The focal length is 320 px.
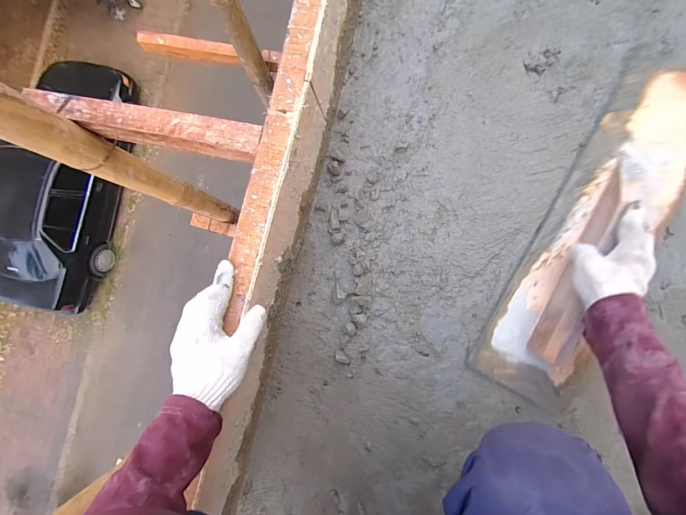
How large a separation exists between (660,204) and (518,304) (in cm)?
25.5

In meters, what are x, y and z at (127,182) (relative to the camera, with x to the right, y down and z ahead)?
(-0.391, -0.136, 0.573)

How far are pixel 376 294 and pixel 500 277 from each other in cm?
20.5

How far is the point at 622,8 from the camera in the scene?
20.17 inches

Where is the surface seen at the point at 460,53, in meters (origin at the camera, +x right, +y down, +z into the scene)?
(0.202, -0.350, 0.543)

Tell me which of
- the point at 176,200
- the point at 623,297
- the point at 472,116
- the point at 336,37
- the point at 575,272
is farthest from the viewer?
the point at 176,200

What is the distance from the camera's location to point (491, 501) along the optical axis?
0.823 feet

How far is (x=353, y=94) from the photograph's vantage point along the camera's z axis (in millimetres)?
561

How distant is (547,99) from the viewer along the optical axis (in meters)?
0.525

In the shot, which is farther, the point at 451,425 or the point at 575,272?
the point at 451,425

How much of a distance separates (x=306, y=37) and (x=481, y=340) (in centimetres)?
51.0

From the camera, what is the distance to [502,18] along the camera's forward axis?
537 mm

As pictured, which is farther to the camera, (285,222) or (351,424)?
(351,424)

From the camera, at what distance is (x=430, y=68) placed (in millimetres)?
547

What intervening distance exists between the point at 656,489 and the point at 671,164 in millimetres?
454

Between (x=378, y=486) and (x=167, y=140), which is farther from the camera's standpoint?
(x=378, y=486)

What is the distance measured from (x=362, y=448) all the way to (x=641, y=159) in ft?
2.109

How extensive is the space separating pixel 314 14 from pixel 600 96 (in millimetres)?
468

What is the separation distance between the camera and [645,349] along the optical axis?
35.4cm

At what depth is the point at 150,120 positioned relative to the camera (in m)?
0.436

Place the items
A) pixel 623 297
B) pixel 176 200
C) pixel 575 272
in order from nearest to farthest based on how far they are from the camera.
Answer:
pixel 623 297 → pixel 575 272 → pixel 176 200

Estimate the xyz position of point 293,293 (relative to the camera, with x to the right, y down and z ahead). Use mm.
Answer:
(-88, 65, 562)

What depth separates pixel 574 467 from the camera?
0.783ft
